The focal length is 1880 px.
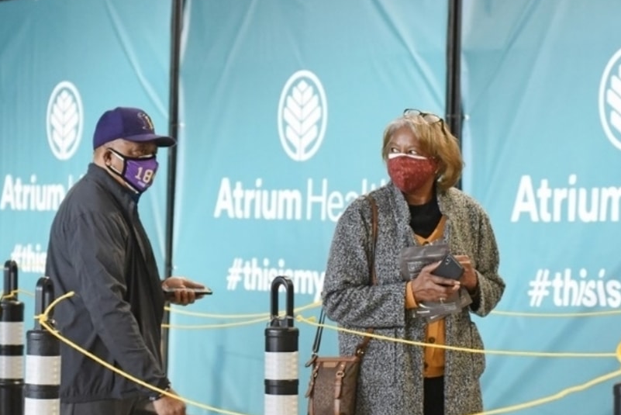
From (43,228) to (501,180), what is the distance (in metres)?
4.62

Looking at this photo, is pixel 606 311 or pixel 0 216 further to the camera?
pixel 0 216

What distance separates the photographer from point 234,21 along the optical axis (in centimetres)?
1187

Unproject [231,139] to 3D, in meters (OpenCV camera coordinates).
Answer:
(-0.49, -0.43, 11.82)

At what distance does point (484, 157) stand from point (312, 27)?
5.72ft

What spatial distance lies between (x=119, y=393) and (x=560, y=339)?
3.75 m

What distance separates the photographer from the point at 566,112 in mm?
9545

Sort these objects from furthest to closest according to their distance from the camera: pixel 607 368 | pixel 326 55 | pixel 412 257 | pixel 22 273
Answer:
pixel 22 273 → pixel 326 55 → pixel 607 368 → pixel 412 257

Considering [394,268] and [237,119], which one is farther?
[237,119]

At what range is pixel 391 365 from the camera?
18.6 ft

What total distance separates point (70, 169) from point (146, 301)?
694cm

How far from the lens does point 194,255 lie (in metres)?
12.0

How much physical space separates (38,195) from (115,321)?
7.65m

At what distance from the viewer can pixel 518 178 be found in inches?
385

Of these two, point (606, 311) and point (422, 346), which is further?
point (606, 311)

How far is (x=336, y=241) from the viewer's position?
5879 millimetres

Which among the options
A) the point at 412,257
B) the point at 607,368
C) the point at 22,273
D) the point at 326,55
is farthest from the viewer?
the point at 22,273

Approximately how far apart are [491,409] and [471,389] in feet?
14.3

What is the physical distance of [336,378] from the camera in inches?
225

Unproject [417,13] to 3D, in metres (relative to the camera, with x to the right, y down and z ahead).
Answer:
(0.59, -1.07, 10.45)

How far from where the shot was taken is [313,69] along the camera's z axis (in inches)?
441

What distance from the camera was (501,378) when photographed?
985 centimetres

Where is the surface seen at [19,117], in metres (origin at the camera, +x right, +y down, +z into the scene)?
(-2.14, -0.66, 13.95)
